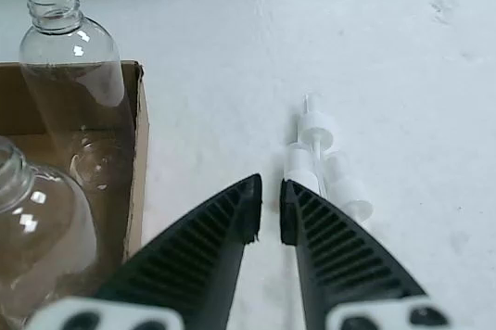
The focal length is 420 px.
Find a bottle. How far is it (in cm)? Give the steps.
Position in the image: (69, 62)
Edge pixels: (36, 101), (121, 73)
Apparent size = sqrt((121 - 36)^2 + (101 - 73)^2) = 89 px
Physical size ≈ 4.2 cm
Depth = focal length * physical size / apparent size = 420 * 4.2 / 89 = 19.8 cm
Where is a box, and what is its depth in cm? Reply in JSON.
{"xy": [10, 111], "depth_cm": 25.7}
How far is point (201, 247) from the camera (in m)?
0.099
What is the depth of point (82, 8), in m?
0.383
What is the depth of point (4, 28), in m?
0.350
